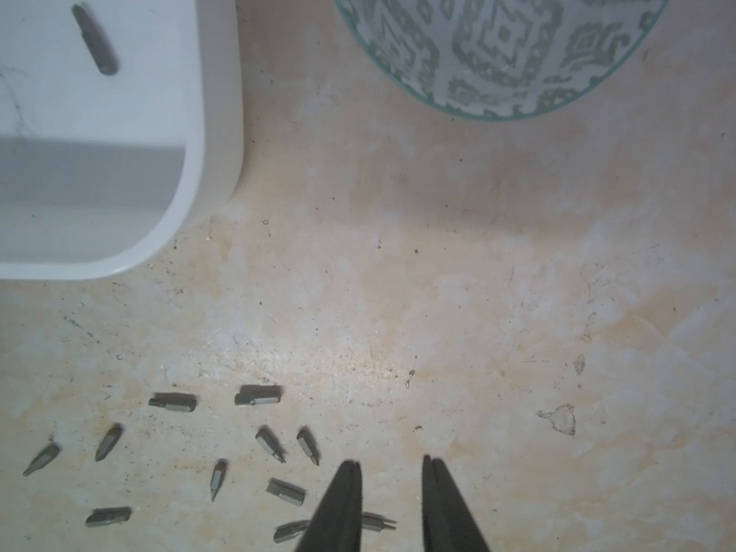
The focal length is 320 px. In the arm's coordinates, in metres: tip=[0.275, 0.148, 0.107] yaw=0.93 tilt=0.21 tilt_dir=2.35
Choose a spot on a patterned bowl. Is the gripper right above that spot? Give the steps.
Patterned bowl: pixel (497, 47)
Going straight down, the gripper lands at: (398, 327)
Gap right in the image ≈ 0.042 m
Gap up in the image ≈ 0.128 m
Image right, in the arm's axes = (cos(yaw), sin(yaw)) = (cos(0.93), sin(0.93)) = (0.598, 0.802)
Image up, in the arm's axes = (-sin(yaw), cos(yaw)) = (-0.802, 0.598)
Move = gap right · image right + gap up · image up = 0.042 · (0.598, 0.802) + 0.128 · (-0.802, 0.598) = (-0.078, 0.110) m
Target = tip + move = (0.275, 0.148) + (-0.078, 0.110) = (0.197, 0.258) m
Distance to move = √((-0.078)² + 0.110²) = 0.135 m
Lined up (within 0.02 m)? 0.135 ≥ 0.02, so no
